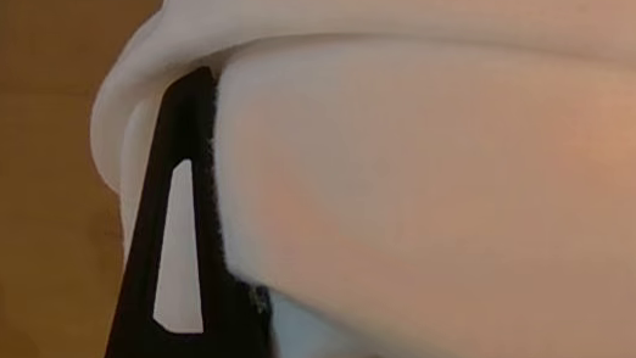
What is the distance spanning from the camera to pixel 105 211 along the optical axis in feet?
3.587

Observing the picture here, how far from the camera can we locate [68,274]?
111.7 centimetres

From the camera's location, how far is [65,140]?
3.707 ft

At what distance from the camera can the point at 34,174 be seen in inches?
44.99
